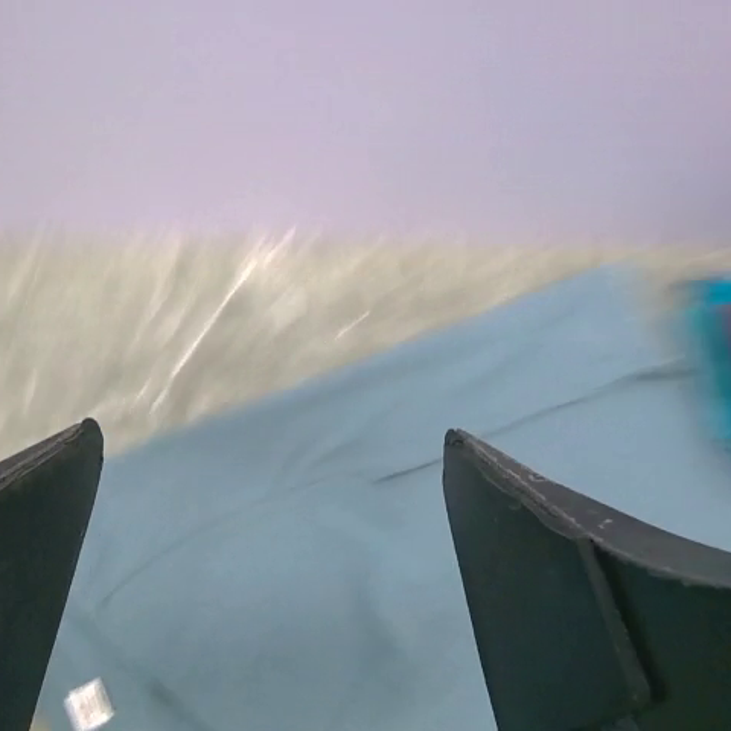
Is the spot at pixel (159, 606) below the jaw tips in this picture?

Yes.

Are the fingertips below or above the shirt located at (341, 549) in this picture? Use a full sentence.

The fingertips appear above the shirt located at (341, 549) in the picture.

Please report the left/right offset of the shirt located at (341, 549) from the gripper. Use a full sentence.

Laterally, the shirt located at (341, 549) lies away from the gripper tips by 4.1cm to the right.

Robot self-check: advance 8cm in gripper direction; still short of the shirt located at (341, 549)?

yes

